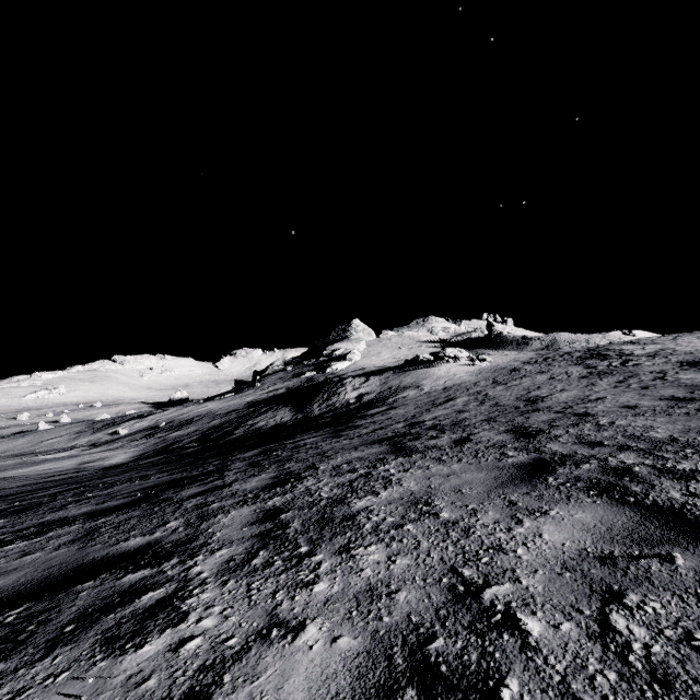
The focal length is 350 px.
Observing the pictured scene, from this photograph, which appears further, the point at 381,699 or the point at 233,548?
the point at 233,548

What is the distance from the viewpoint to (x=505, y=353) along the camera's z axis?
47844mm

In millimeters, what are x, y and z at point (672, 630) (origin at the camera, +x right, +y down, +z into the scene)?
(1239, 1079, 1347)

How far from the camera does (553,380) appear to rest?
52.2 feet

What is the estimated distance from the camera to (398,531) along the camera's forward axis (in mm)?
2568

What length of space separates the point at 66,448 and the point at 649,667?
127 feet

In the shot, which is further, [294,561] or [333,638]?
[294,561]

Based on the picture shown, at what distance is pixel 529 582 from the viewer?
1759 mm

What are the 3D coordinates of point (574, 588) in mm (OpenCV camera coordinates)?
(1069, 1137, 1665)

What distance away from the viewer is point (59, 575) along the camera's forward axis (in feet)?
8.31

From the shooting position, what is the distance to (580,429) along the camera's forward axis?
566 cm

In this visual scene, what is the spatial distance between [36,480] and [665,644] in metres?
19.3

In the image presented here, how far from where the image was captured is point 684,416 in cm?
563

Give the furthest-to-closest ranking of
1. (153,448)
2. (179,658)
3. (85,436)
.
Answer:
1. (85,436)
2. (153,448)
3. (179,658)

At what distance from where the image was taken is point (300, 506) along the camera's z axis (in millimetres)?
3473

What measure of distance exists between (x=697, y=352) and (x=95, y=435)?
46.3m

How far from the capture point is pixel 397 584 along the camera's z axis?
1.88 metres

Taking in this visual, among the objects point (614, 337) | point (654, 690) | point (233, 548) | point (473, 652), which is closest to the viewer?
point (654, 690)

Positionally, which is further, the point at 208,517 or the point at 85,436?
the point at 85,436

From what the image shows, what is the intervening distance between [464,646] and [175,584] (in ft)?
5.74

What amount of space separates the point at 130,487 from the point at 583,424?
8185 millimetres

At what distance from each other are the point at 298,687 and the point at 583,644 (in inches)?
42.8

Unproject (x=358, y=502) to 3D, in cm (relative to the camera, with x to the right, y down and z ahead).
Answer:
(8, 147, 338)
